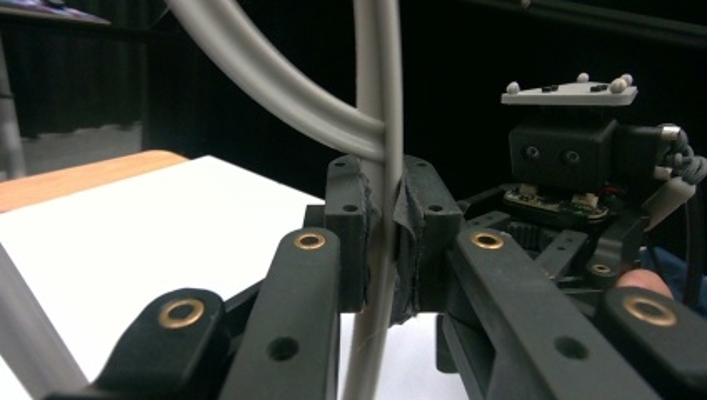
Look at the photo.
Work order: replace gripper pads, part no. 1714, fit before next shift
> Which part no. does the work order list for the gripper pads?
The work order lists part no. 1714.
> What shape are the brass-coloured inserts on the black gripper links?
They are round rings with a hole in the middle.
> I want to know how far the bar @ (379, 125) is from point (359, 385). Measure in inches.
My estimate is 2.9 inches.
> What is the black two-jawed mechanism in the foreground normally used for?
Gripping and holding objects
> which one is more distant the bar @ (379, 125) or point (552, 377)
The farther one is the bar @ (379, 125).
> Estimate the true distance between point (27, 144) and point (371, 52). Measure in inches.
Best guess: 95.1 inches.
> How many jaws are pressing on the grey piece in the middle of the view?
Two jaws are pressing on it.
